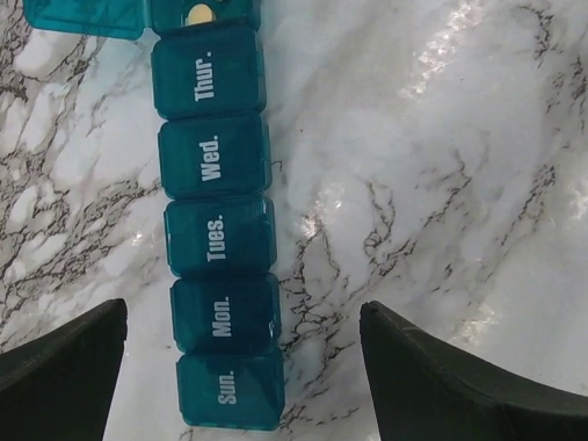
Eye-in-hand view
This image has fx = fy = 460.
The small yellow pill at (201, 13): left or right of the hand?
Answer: Left
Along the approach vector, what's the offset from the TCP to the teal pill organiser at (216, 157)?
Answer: Approx. 4.9 cm
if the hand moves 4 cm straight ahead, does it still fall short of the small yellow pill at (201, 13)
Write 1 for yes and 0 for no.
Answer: 1
